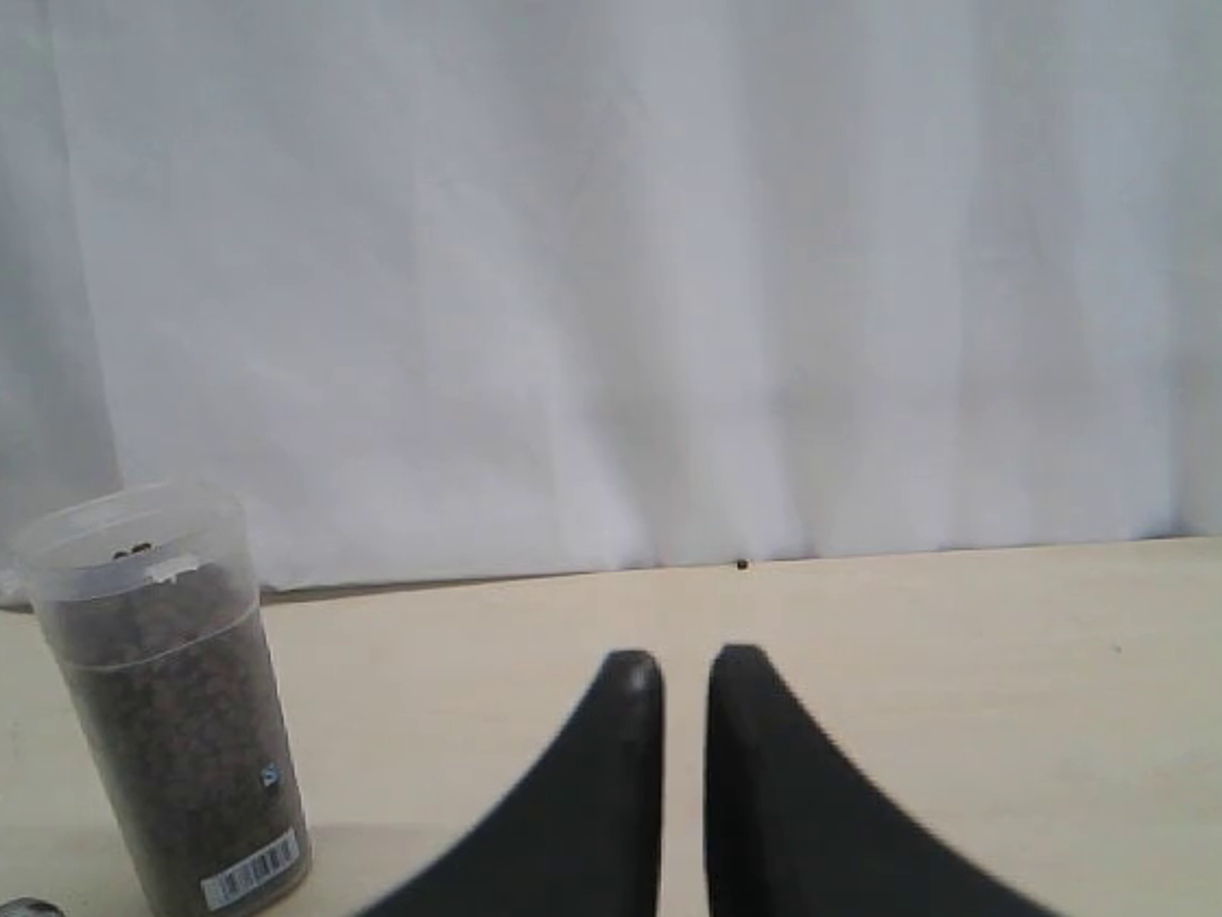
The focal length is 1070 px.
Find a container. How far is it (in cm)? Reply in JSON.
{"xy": [171, 699], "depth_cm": 40.2}
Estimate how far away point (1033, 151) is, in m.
0.634
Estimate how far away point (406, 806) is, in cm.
51.1
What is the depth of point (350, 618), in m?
0.709
